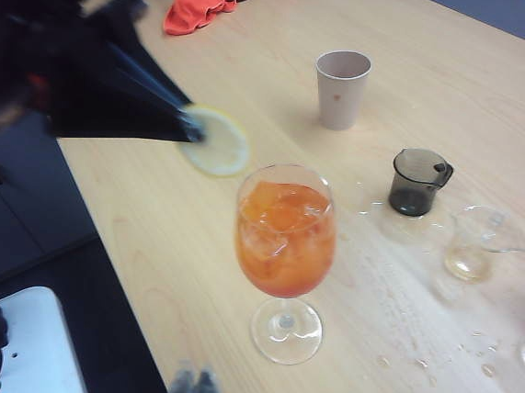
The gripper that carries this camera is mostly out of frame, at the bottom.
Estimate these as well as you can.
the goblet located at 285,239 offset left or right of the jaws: 3.9 centimeters to the right
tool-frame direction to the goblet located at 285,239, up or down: down
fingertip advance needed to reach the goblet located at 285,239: 17.0 centimeters
